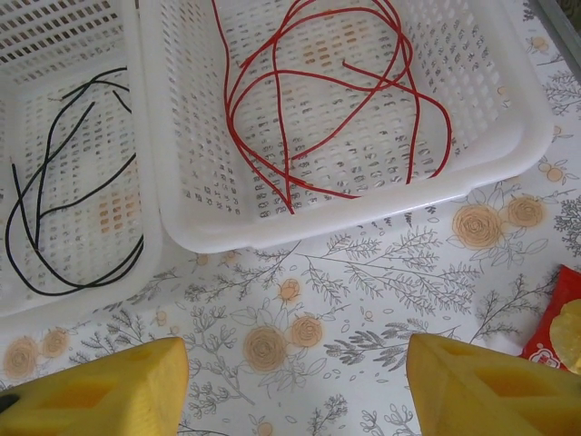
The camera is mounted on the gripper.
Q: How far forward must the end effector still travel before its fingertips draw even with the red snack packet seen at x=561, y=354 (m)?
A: approximately 0.116 meters
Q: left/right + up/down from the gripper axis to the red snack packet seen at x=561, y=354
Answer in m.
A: right 0.192 meters and down 0.124 meters
